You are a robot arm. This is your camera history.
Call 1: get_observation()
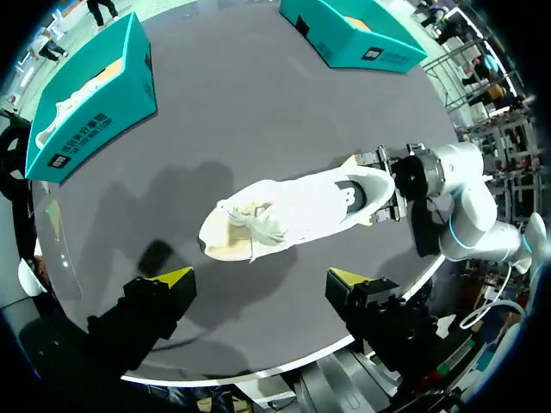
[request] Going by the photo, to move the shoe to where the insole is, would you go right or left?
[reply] right
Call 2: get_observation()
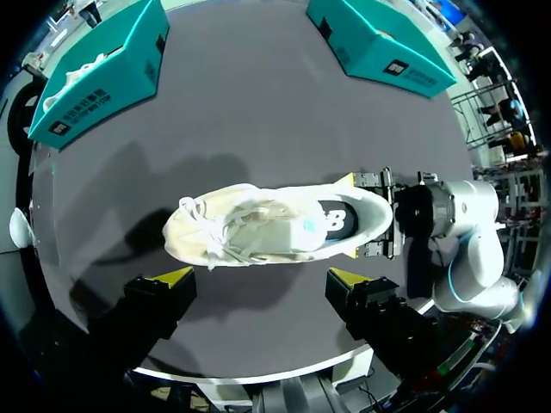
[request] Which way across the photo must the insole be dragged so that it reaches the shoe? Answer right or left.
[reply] left
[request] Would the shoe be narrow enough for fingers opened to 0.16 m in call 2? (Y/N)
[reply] Y
